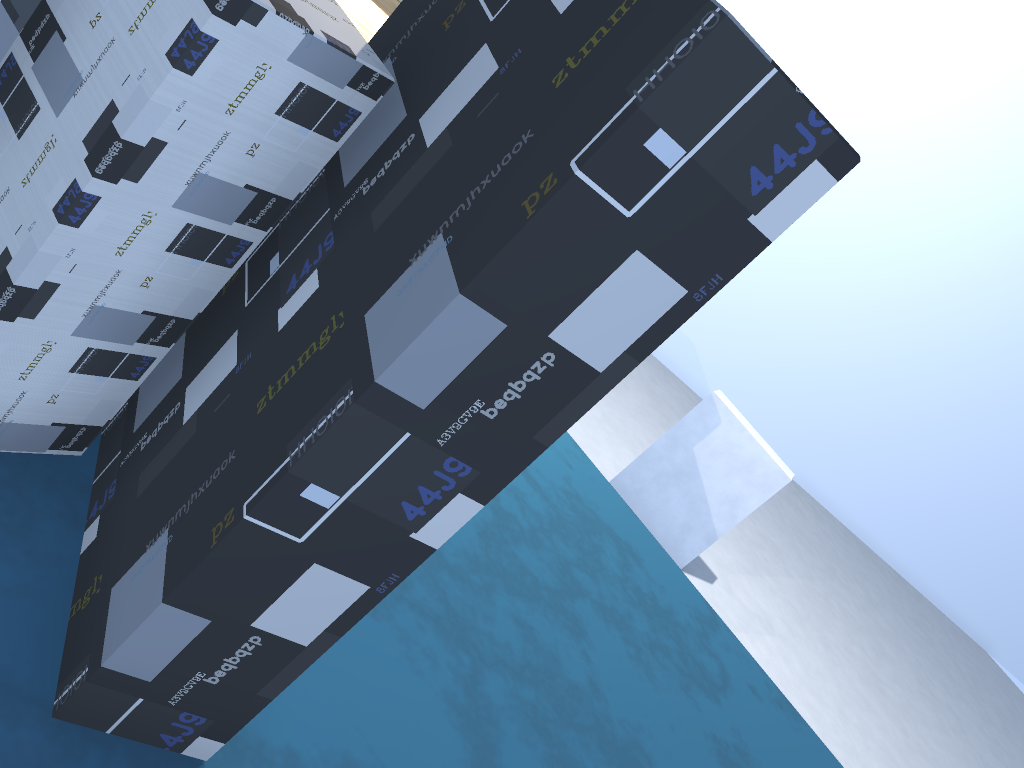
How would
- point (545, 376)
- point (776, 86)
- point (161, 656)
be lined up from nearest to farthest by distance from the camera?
point (776, 86) → point (545, 376) → point (161, 656)

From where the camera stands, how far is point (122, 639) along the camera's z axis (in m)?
0.294

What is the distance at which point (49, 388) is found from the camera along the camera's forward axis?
0.352m

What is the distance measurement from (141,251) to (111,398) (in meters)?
0.076

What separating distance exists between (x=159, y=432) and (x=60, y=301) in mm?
59

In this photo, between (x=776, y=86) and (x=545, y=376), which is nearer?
(x=776, y=86)

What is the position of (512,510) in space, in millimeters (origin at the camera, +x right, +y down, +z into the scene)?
(0, 80, 631)

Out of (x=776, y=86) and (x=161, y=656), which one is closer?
(x=776, y=86)

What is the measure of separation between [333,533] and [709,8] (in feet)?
0.551

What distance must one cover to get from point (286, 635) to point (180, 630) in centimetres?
3.1

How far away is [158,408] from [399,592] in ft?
0.538

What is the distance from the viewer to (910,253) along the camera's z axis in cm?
361.5

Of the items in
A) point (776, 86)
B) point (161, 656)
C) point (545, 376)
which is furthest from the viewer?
point (161, 656)

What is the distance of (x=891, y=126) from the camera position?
3.414 metres

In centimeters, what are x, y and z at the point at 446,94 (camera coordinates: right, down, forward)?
(-2.0, -8.9, 30.7)

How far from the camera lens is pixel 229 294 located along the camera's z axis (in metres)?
0.372

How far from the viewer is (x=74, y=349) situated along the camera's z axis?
344mm

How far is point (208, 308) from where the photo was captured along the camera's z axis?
1.255ft

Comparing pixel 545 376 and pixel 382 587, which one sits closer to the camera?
pixel 545 376

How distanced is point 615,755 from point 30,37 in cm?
41.9

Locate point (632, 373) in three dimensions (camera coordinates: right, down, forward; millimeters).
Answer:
(412, -36, 3429)

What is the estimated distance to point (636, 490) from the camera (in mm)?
2519

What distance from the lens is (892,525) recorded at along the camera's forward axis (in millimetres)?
4141
